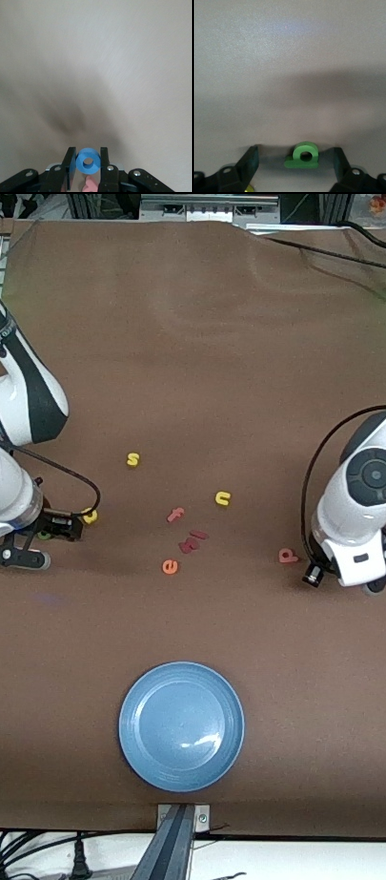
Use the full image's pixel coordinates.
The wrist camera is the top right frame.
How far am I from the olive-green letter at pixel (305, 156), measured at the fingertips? 0.018 m
